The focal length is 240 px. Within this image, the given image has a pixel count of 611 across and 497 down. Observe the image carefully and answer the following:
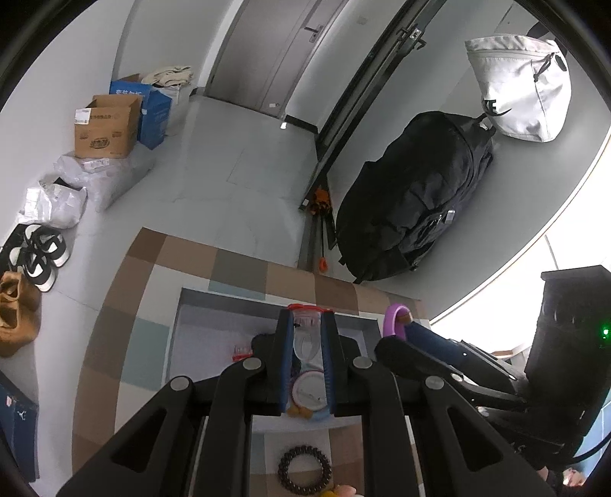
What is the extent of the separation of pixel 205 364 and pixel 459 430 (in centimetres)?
18.6

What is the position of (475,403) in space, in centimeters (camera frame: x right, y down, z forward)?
(8.0, 6.7, 7.3)

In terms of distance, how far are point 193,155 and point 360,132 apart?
34.41 inches

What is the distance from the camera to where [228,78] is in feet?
5.347

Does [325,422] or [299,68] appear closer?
[325,422]

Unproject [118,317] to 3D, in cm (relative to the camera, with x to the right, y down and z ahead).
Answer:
(-16.5, 5.0, 15.6)

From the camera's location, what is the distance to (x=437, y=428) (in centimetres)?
4.4

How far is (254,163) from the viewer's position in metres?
1.246

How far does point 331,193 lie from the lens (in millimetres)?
1217

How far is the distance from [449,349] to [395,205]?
1.140 ft

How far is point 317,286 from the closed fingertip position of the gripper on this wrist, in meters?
0.164

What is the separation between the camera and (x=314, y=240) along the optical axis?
992mm

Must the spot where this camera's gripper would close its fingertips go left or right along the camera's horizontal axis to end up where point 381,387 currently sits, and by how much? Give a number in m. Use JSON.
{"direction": "right", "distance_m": 0.024}

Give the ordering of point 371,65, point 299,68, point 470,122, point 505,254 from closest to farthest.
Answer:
point 505,254
point 470,122
point 371,65
point 299,68

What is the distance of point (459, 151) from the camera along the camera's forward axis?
32.4cm

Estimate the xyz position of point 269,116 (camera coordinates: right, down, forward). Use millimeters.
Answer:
(-339, -1383, 1942)

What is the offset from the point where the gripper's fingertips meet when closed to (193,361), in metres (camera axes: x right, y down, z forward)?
(-0.093, 0.049, 0.038)

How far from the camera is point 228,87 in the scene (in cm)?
170.3

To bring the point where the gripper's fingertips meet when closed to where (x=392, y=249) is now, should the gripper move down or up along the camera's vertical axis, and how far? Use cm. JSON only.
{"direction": "up", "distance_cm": 5.9}

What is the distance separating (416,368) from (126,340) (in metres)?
0.213

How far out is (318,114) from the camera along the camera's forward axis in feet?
6.488

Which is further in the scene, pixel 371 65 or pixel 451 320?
pixel 371 65

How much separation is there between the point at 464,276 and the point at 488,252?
7.5 cm

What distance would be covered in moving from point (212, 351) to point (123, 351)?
0.082 m

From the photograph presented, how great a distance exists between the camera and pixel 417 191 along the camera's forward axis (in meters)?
0.391

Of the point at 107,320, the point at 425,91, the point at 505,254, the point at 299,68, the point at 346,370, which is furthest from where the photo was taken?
the point at 299,68

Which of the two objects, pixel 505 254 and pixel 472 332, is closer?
pixel 505 254
